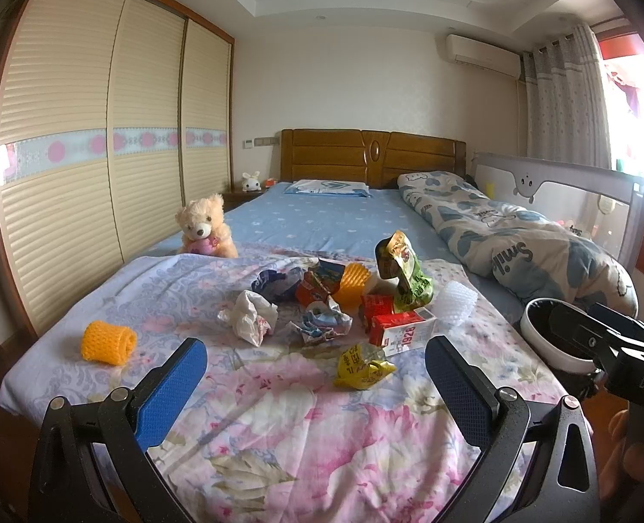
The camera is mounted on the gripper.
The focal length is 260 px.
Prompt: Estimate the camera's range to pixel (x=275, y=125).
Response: 2333 mm.

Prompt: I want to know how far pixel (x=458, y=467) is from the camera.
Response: 158 mm.

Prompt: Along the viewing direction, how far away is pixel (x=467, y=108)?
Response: 1942 mm.

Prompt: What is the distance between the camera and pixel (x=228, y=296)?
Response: 449 mm.

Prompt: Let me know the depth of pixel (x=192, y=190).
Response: 1994 mm.

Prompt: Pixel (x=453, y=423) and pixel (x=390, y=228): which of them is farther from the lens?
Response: Pixel (x=390, y=228).

